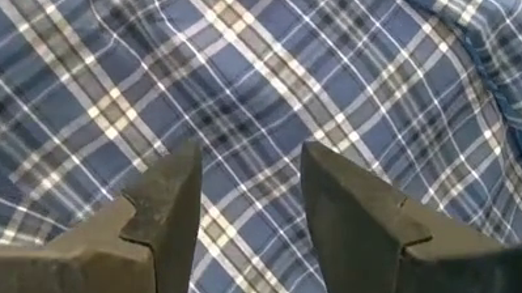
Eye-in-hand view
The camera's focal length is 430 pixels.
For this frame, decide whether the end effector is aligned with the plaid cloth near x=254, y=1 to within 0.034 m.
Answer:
yes
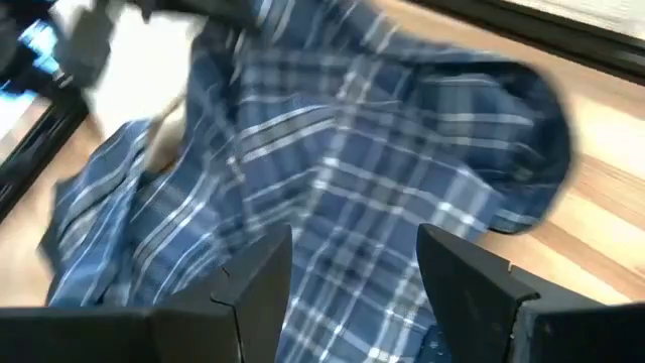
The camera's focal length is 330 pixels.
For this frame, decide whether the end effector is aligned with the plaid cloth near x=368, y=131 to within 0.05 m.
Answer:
yes
